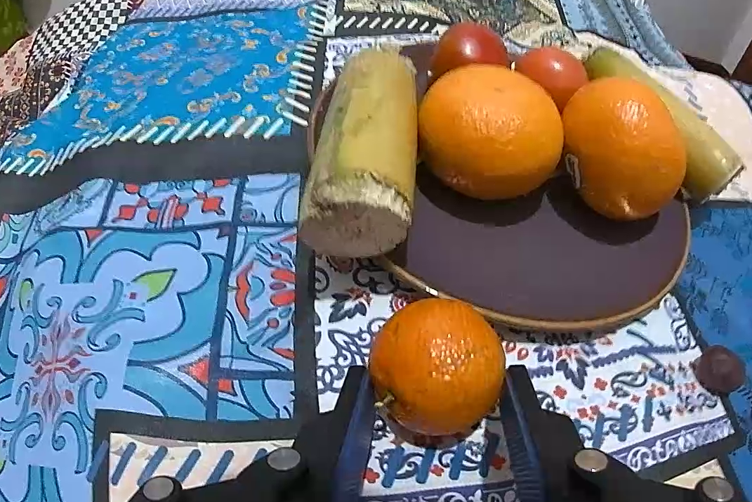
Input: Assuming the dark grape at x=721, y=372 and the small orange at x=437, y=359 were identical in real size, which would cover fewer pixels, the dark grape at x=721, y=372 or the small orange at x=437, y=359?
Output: the dark grape
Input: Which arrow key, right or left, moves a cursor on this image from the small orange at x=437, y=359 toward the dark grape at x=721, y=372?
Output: right
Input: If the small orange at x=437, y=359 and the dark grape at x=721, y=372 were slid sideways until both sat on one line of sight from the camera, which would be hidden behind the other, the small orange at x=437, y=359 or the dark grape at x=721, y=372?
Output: the dark grape
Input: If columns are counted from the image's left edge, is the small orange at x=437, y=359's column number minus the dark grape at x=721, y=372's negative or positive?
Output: negative
